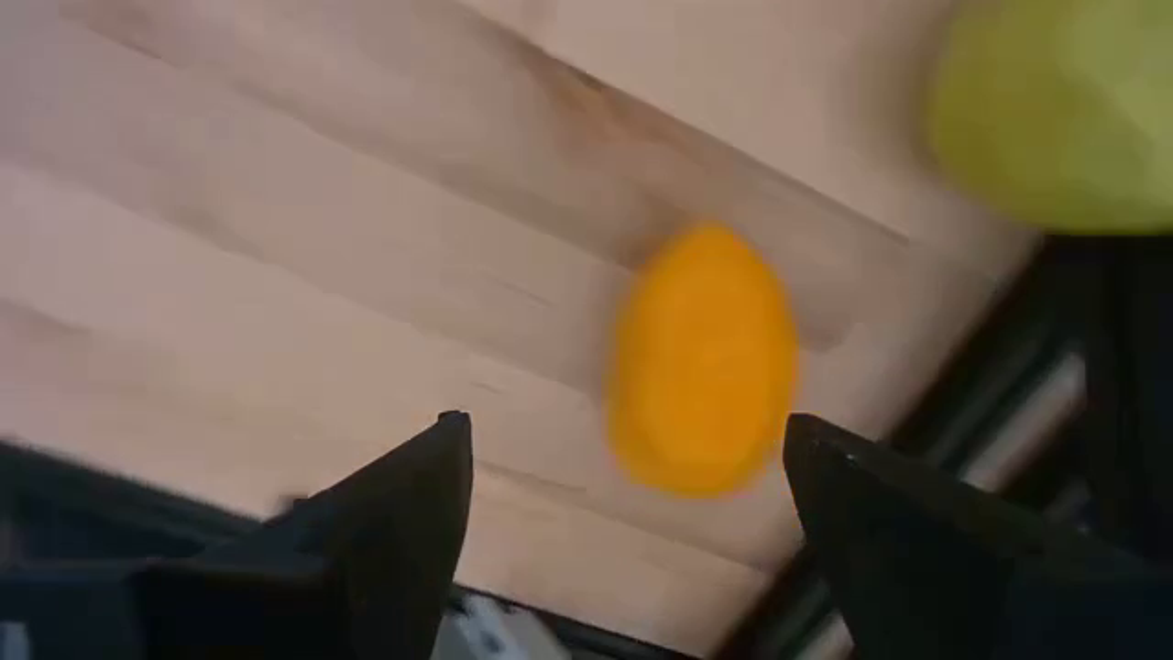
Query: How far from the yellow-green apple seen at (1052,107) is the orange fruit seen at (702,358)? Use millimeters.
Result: 88 millimeters
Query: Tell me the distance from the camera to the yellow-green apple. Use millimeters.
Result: 115 millimeters
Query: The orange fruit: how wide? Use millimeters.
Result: 51 millimeters
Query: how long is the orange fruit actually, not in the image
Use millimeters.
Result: 75 millimeters
